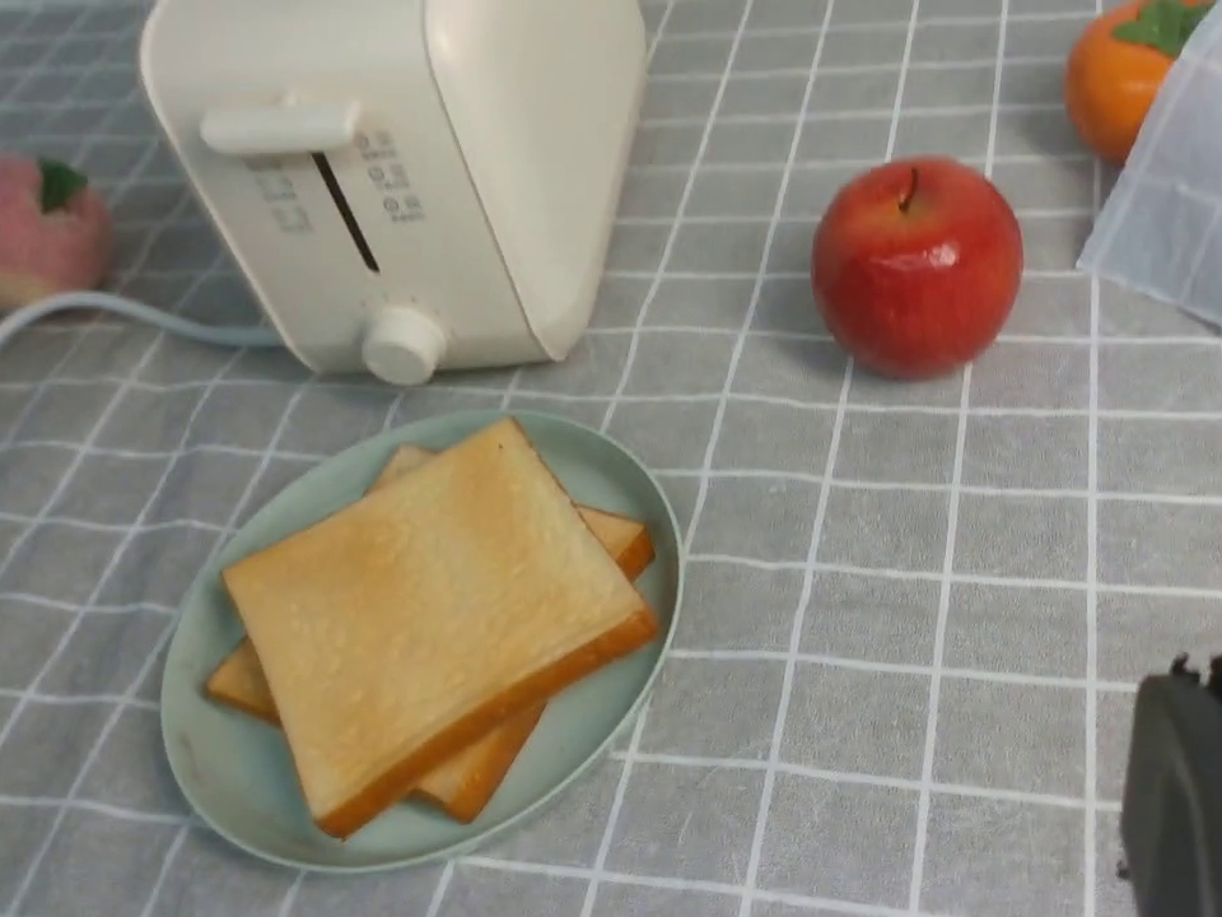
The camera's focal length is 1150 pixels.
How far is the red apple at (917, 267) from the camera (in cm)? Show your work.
True size ≈ 8.3 cm
Opposite edges: (917, 158), (917, 378)
Apparent size = 378 - 158 = 220 px
Depth = focal length · true size / apparent size = 1150 · 8.3 / 220 = 43.4 cm
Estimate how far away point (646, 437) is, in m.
0.47
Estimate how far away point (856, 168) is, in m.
0.56
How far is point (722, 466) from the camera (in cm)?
45.5
